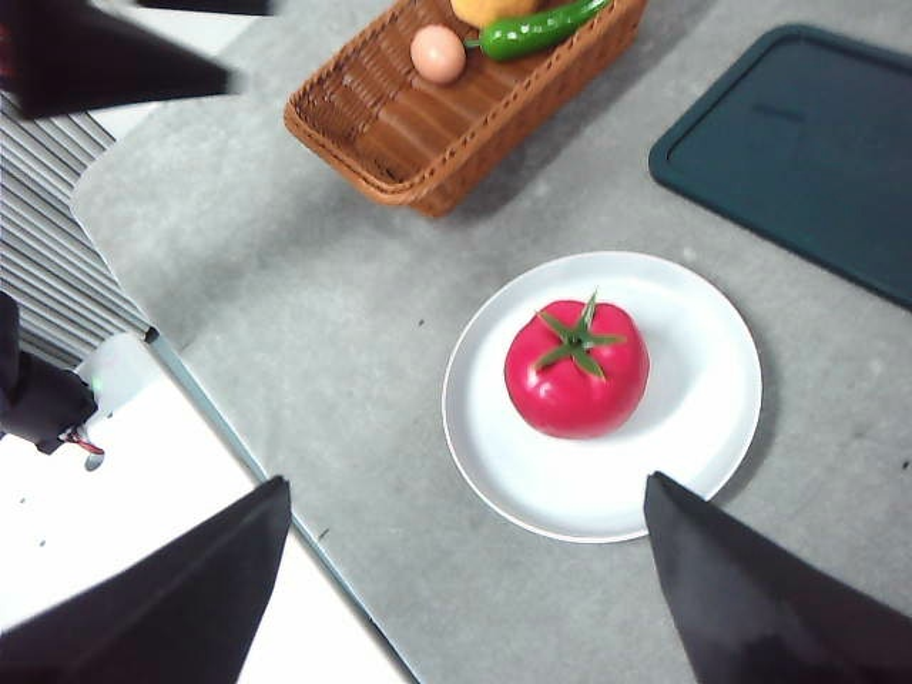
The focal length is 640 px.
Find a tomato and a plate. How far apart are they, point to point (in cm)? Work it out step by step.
Tomato: at (577, 362), depth ≈ 34.4 cm
Plate: at (572, 490), depth ≈ 37.0 cm
Offset across the image ≈ 7.5 cm
Depth offset = 37.0 - 34.4 = 2.6 cm
Straight-line distance = √(offset across the image² + depth offset²) = √(7.5² + 2.6²) = 7.9 cm
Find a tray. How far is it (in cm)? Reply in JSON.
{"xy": [413, 141], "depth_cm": 54.8}
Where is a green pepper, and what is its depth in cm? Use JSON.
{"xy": [517, 36], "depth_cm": 51.6}
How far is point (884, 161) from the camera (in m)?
0.396
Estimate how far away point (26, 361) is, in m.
0.485
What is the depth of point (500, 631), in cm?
34.9
